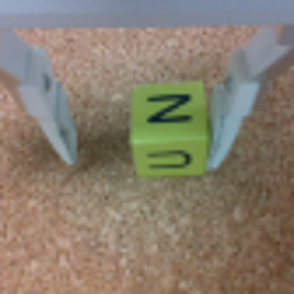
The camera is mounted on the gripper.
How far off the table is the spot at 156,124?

2.6 centimetres

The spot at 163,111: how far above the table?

2.7 centimetres

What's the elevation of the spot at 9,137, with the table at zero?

0.0 centimetres

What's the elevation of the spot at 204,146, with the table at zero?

2.0 centimetres

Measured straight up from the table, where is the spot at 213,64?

0.0 centimetres

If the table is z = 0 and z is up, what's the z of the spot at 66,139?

2.1 centimetres

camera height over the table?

17.0 centimetres

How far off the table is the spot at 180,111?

2.7 centimetres

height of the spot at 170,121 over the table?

2.7 centimetres

